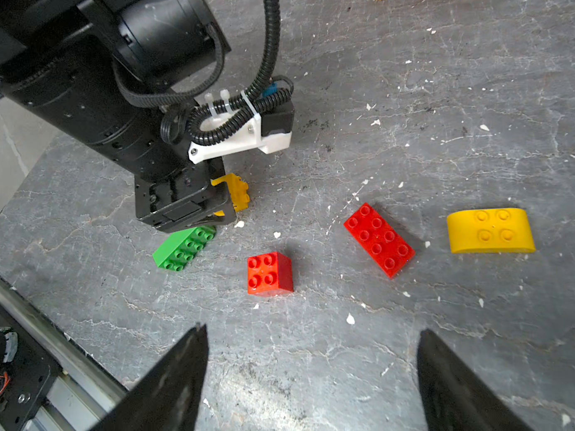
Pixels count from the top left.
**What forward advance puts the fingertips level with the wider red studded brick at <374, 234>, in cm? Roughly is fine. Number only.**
15

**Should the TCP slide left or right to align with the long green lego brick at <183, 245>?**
left

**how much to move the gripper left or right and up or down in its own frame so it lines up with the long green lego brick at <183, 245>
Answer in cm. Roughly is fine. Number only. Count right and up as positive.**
-15, -11

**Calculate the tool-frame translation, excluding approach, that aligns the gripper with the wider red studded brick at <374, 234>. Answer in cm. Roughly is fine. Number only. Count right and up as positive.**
6, -7

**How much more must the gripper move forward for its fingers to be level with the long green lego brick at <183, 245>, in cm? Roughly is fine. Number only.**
19

